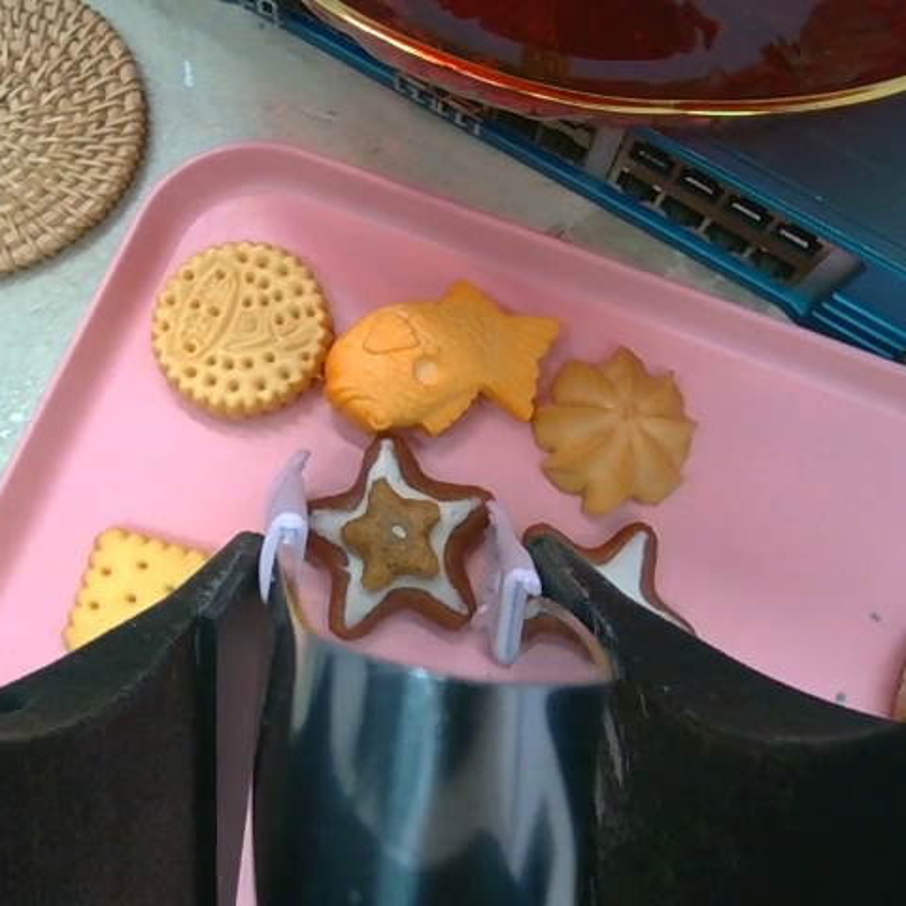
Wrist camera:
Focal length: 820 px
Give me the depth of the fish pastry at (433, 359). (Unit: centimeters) 20.9 centimeters
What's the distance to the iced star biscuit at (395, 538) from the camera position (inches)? 7.8 inches
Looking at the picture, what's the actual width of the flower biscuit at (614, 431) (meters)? 0.039 meters
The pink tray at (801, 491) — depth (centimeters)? 21.8 centimeters
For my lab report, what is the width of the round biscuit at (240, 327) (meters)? 0.047 meters
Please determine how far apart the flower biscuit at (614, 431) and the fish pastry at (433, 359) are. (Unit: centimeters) 5.0 centimeters
